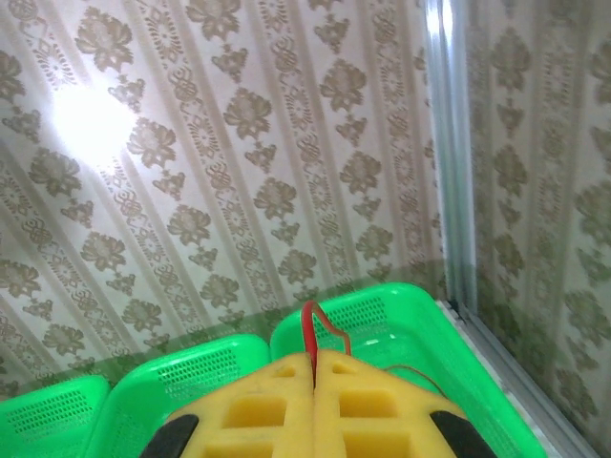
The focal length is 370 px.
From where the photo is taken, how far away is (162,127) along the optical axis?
0.513 metres

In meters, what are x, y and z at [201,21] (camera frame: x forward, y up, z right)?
(0.465, 0.261, -0.134)

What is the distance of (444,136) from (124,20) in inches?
18.24

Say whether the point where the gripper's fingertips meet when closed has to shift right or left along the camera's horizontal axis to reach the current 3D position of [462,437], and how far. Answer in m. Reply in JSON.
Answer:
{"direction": "right", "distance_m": 0.023}

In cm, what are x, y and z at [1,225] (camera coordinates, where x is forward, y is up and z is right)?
(53.5, 0.4, -44.6)

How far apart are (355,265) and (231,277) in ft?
0.721

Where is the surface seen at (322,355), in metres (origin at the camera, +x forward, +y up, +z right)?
(0.086, -0.029, 0.003)

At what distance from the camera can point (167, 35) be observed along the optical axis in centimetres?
46.5

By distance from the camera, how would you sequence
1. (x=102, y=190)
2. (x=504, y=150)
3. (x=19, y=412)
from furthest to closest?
(x=19, y=412) → (x=102, y=190) → (x=504, y=150)

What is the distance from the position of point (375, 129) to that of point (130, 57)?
349mm

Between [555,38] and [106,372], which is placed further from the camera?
[106,372]

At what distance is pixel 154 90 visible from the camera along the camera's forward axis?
491 mm

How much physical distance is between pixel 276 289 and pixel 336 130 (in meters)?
0.295

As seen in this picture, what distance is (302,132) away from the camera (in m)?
0.549

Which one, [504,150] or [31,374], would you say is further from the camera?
[31,374]

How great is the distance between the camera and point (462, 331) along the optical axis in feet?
2.273

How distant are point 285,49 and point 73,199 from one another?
371mm

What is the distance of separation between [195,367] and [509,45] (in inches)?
25.25

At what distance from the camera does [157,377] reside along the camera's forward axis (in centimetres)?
62.0

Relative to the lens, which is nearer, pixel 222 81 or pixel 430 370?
pixel 222 81

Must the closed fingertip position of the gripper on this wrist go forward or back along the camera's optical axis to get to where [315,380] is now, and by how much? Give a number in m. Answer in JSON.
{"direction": "back", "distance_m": 0.017}

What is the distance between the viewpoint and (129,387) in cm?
59.6

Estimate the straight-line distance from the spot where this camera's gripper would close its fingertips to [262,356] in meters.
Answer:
0.526

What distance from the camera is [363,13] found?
492mm

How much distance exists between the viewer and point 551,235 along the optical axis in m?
0.438

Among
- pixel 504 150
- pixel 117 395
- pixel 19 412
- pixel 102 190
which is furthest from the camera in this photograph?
pixel 19 412

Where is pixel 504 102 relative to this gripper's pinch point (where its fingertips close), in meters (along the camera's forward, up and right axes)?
(0.356, 0.189, 0.238)
